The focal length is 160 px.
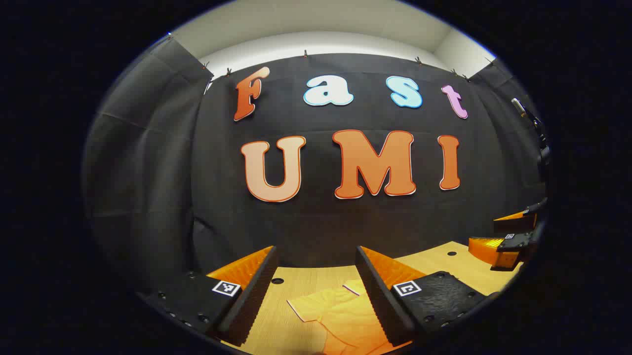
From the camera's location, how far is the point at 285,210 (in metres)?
0.659

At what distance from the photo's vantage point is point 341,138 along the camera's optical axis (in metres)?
0.636

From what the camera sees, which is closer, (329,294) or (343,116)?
(329,294)

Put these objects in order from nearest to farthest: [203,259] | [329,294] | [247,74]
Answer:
1. [329,294]
2. [203,259]
3. [247,74]

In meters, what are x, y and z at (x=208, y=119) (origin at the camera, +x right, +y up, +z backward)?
(-0.601, 0.393, -0.667)

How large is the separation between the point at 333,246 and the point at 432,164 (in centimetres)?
65.7

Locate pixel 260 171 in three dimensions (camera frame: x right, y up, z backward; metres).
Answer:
(-0.238, 0.048, -0.656)

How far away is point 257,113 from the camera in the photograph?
66.1cm

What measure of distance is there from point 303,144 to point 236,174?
344 millimetres

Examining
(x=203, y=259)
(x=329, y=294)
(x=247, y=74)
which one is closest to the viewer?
(x=329, y=294)

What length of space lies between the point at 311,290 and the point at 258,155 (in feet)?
2.232

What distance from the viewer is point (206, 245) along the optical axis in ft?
1.918

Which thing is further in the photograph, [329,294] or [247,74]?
[247,74]

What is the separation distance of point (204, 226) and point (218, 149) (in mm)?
447

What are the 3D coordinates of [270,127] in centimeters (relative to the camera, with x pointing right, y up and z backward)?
(-20.6, 27.6, -65.8)

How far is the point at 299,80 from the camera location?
2.156 ft

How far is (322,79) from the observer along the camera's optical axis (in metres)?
0.650

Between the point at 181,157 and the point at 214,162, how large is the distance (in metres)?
0.194

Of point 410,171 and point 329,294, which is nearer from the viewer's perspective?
point 329,294

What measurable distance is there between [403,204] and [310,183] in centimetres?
43.5

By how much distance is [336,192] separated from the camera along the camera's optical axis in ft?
2.107

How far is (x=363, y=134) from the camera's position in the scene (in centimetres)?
63.1

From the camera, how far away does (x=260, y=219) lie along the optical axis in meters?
0.660
